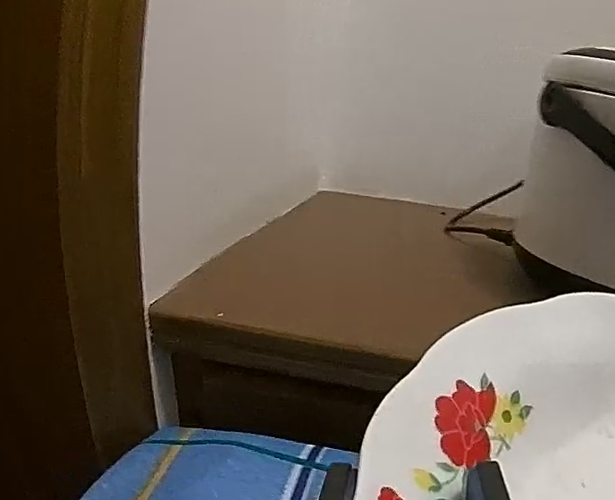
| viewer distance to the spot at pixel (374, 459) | 110 mm |
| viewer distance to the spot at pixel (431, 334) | 329 mm |
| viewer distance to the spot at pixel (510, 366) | 143 mm |
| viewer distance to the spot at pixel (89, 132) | 254 mm |
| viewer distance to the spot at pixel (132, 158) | 288 mm |
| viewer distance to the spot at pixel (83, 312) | 271 mm |
